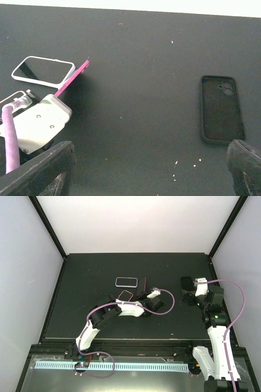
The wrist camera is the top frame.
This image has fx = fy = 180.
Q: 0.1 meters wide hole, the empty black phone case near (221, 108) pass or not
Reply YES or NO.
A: YES.
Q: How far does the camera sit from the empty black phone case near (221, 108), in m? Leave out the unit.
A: 0.36
